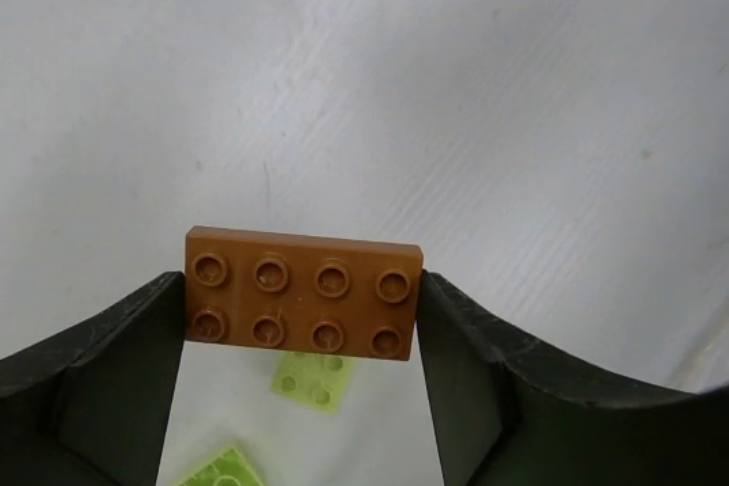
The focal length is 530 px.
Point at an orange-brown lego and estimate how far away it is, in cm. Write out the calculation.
Location: (300, 293)
Edges: (296, 350), (306, 236)
Apparent size = sqrt((306 - 296)^2 + (350 - 236)^2) = 114 px
Real size: about 3.2 cm
Depth = focal length * real size / apparent size = 530 * 3.2 / 114 = 14.9 cm
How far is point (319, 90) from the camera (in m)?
0.255
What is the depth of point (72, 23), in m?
0.264
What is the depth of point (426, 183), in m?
0.251
